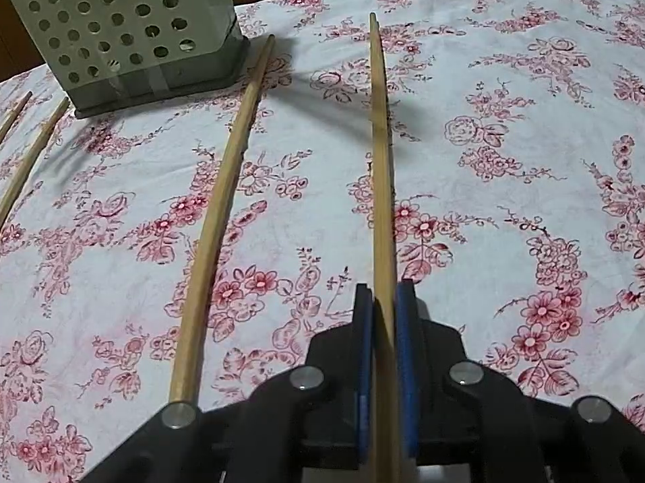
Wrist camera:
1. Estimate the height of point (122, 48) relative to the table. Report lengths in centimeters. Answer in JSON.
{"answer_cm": 4.0}
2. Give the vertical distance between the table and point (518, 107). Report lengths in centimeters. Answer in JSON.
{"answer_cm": 0.0}
